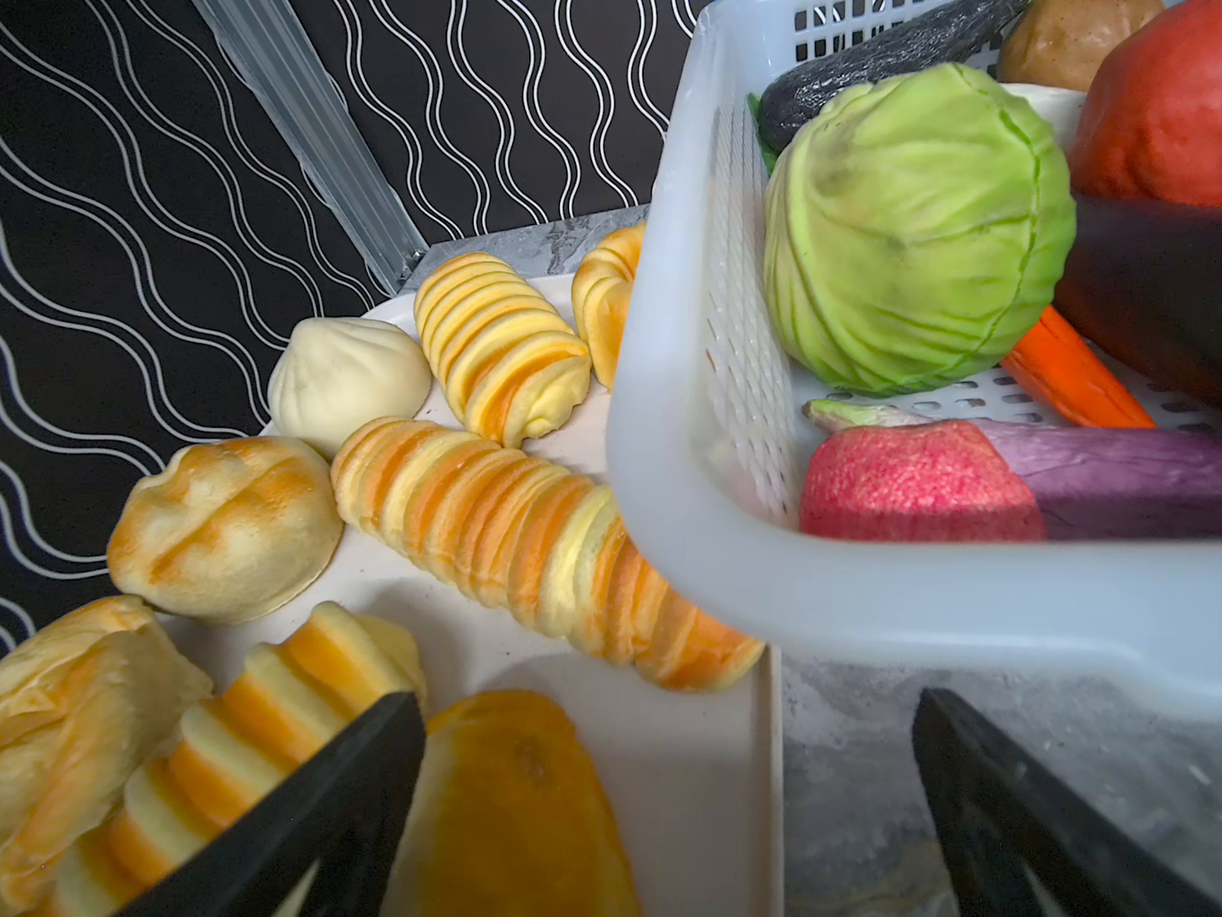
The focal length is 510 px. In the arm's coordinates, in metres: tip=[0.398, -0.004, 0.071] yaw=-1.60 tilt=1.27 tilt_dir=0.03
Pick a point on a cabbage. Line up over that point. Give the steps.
Cabbage: pixel (922, 215)
Going straight down, the gripper lands at: (714, 806)
Error right in the picture: about 0.079 m
Error up in the picture: about 0.109 m
Picture right, in the arm's axes = (cos(yaw), sin(yaw)) = (cos(-1.60), sin(-1.60)) = (-0.029, -1.000)
Picture up, in the arm's axes = (-sin(yaw), cos(yaw)) = (1.000, -0.029)
Move = error right * picture right + error up * picture up = 0.079 * (-0.029, -1.000) + 0.109 * (1.000, -0.029) = (0.107, -0.082) m
Target = tip + move = (0.398, -0.004) + (0.107, -0.082) = (0.505, -0.086) m
Distance to move = sqrt(0.107^2 + (-0.082)^2) = 0.135 m
Lined up before the move (within 0.02 m)? 0.135 >= 0.02, so no
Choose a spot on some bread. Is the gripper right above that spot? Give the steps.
Bread: pixel (229, 529)
Going straight down, the gripper lands at: (714, 806)
Error right in the picture: about -0.169 m
Error up in the picture: about 0.082 m
Picture right, in the arm's axes = (cos(yaw), sin(yaw)) = (cos(-1.60), sin(-1.60)) = (-0.029, -1.000)
Picture up, in the arm's axes = (-sin(yaw), cos(yaw)) = (1.000, -0.029)
Move = error right * picture right + error up * picture up = -0.169 * (-0.029, -1.000) + 0.082 * (1.000, -0.029) = (0.087, 0.167) m
Target = tip + move = (0.398, -0.004) + (0.087, 0.167) = (0.485, 0.163) m
Distance to move = sqrt(0.087^2 + 0.167^2) = 0.188 m
Lined up (within 0.02 m)? 0.188 >= 0.02, so no
